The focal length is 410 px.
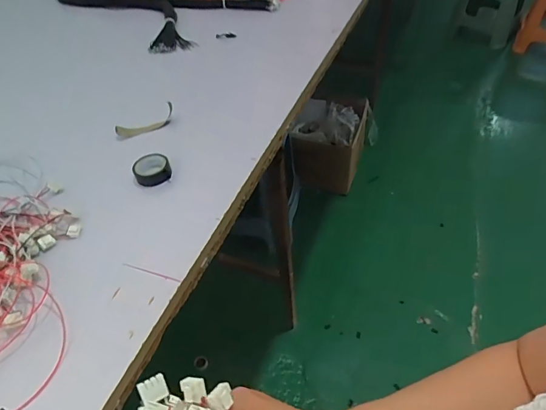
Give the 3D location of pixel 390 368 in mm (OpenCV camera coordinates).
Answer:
(338, 471, 1172)

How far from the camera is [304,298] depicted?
1279 mm

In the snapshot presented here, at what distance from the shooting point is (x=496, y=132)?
2.09 meters

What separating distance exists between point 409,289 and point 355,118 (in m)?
0.99

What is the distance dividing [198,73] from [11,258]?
2.321ft

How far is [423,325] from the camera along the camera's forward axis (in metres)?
1.23

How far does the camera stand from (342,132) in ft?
5.50

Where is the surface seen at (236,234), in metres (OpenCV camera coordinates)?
(-0.128, 0.102, 1.418)

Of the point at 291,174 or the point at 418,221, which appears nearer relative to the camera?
the point at 291,174

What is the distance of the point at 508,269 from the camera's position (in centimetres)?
151.7

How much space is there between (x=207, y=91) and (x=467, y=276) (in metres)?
1.74

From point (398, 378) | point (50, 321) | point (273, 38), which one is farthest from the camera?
point (398, 378)

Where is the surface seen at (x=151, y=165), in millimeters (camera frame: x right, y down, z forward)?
(-179, -57, 598)

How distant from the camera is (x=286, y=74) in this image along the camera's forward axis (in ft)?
3.61

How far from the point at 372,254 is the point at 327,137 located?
669 mm

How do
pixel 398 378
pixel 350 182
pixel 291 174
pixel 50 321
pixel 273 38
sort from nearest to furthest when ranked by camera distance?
pixel 50 321
pixel 273 38
pixel 398 378
pixel 291 174
pixel 350 182

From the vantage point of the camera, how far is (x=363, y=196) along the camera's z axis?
1810 millimetres

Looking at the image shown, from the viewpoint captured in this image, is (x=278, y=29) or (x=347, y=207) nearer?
(x=278, y=29)

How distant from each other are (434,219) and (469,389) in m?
1.82

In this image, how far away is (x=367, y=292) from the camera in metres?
2.08

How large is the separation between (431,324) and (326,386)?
0.37 m

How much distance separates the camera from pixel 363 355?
1202 mm

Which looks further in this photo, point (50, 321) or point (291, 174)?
point (291, 174)
